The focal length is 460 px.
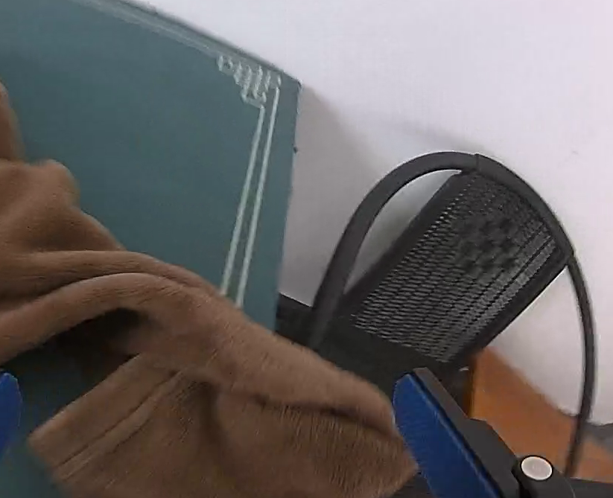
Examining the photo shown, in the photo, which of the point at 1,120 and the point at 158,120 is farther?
the point at 158,120

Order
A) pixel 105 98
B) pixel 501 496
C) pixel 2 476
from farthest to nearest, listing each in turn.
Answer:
pixel 105 98
pixel 2 476
pixel 501 496

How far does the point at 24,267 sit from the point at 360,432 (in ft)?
0.58

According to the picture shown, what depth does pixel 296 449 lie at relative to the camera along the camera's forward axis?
0.627ft

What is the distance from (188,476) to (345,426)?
0.239 feet

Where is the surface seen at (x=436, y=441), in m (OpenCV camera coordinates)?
(0.031, 0.042, 0.093)

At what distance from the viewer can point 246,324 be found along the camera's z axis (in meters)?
0.20

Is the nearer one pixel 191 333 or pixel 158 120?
pixel 191 333

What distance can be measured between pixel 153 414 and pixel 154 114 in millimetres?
280

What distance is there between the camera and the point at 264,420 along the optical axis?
19.1cm

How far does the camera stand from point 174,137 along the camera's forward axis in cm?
37.2

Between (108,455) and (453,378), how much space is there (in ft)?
2.43

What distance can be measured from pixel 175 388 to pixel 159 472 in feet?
0.13

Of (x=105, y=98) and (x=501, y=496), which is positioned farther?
(x=105, y=98)

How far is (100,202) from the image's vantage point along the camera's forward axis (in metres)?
0.29

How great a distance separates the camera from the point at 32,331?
0.18 m

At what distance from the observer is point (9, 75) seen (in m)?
0.30

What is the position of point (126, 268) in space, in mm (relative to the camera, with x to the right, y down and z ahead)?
(-86, 10, 208)

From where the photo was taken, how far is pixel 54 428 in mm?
164

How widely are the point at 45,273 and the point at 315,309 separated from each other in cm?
41.3

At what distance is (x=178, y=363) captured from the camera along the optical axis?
19.1 cm

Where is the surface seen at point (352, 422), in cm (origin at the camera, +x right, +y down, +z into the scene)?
(2.4, 7.8, 19.9)

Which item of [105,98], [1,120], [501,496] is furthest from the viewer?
[105,98]
